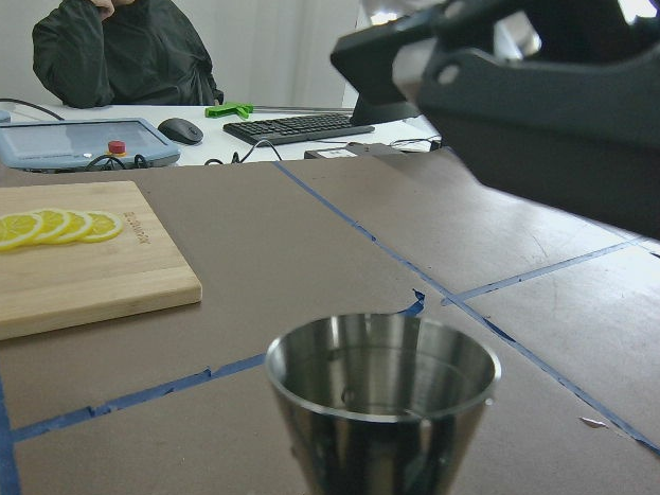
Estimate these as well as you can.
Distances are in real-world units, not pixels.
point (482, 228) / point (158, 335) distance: 19 inches
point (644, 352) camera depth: 19 inches
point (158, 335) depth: 15 inches
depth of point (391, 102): 6 inches
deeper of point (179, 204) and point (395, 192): Point (395, 192)
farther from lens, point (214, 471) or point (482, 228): Point (482, 228)
